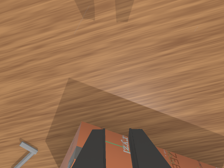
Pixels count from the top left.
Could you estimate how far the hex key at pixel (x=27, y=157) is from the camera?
approximately 21.1 cm
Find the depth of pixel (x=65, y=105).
approximately 18.1 cm
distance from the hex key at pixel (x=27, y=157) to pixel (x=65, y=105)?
approximately 8.2 cm
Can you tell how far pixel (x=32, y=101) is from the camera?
approximately 17.9 cm
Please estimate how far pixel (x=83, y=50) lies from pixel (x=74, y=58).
approximately 1.0 cm
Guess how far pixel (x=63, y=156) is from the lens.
approximately 21.5 cm
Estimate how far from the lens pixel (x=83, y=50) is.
approximately 15.4 cm
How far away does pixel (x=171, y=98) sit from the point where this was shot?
approximately 17.6 cm
